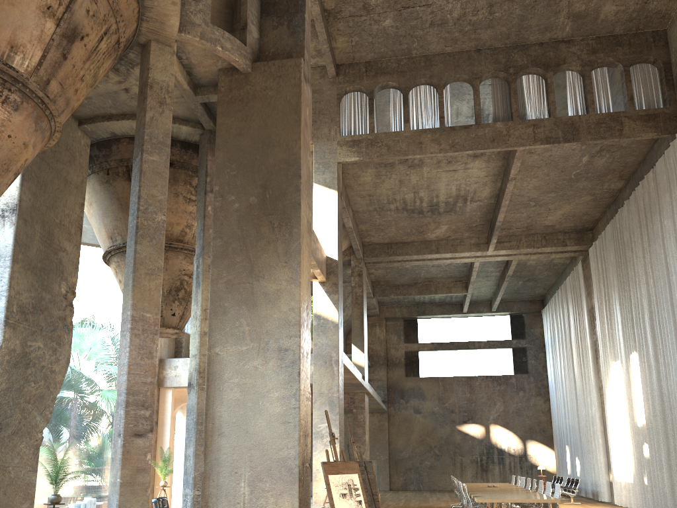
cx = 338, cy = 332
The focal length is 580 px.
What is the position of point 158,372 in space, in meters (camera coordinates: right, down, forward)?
(-4.47, 0.98, 14.41)

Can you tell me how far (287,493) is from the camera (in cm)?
617

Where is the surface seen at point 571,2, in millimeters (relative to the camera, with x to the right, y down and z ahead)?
(5251, -7423, 13090)

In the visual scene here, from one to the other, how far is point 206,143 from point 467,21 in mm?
8436

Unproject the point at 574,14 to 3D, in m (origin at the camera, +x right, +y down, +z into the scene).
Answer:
(5.46, -7.35, 13.42)

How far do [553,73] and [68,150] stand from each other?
11.4 meters

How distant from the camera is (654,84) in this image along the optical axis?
14009mm

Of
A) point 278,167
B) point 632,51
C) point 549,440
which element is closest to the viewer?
point 278,167

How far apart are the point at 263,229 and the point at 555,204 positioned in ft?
46.4

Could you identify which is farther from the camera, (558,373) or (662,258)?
(558,373)

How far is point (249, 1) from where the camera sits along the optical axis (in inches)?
294

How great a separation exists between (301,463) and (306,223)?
9.42 ft

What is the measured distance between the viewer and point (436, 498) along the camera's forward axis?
23111 millimetres

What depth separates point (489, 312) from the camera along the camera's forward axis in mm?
29593

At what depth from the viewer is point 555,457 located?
27.1 meters

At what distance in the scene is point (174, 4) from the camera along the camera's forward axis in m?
6.23

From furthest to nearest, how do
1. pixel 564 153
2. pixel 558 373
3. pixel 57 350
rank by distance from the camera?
pixel 558 373, pixel 564 153, pixel 57 350

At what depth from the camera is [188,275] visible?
9.50m

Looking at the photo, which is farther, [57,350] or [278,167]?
[57,350]

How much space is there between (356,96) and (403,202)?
12.9 feet

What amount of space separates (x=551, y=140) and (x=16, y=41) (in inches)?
468

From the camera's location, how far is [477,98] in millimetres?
14263
